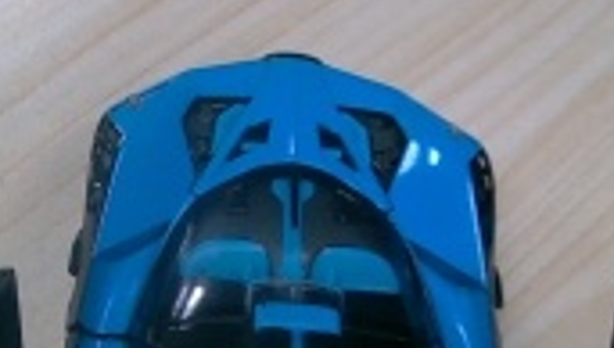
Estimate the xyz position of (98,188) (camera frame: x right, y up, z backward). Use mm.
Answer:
(-30, -2, -109)

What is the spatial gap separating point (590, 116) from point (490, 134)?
0.023 m

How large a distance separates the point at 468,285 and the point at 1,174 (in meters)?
0.090

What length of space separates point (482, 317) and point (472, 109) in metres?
0.065

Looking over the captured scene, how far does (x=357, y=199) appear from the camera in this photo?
12.2 centimetres

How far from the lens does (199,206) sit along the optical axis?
0.118 meters

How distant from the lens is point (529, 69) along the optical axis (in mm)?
178

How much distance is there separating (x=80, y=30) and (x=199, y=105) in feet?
0.196

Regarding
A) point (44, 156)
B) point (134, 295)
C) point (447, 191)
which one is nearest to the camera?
point (134, 295)

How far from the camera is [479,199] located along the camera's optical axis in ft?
0.397

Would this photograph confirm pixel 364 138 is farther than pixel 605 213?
No

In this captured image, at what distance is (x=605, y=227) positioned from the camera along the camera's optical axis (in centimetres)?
15.8

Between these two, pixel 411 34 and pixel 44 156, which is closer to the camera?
pixel 44 156

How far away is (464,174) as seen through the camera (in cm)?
12.2

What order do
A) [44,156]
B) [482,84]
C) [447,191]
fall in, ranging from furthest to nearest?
1. [482,84]
2. [44,156]
3. [447,191]

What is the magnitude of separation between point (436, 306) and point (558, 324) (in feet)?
0.146

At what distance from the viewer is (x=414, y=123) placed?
0.129 metres

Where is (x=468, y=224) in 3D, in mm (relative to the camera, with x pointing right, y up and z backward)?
(25, -8, -122)

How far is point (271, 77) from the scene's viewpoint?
0.122 metres

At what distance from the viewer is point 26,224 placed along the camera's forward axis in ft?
0.467

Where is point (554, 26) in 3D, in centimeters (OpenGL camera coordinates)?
(5.5, 3.3, -18.6)

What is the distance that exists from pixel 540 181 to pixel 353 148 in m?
0.054

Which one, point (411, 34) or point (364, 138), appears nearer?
point (364, 138)
